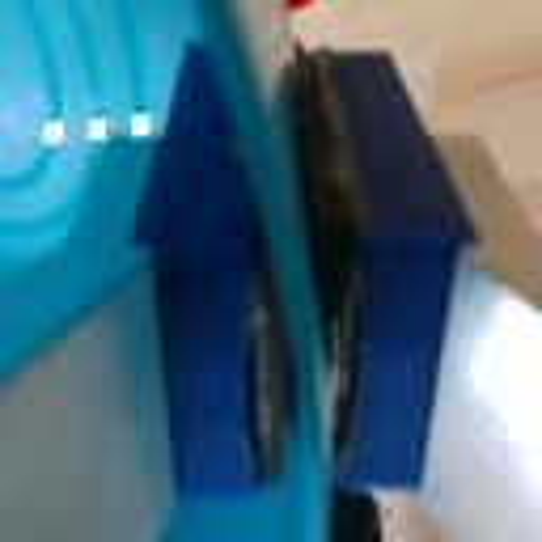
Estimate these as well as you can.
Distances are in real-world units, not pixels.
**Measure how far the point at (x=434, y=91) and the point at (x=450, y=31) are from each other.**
27 mm

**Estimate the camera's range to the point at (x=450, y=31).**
306 mm

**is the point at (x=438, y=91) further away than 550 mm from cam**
nope

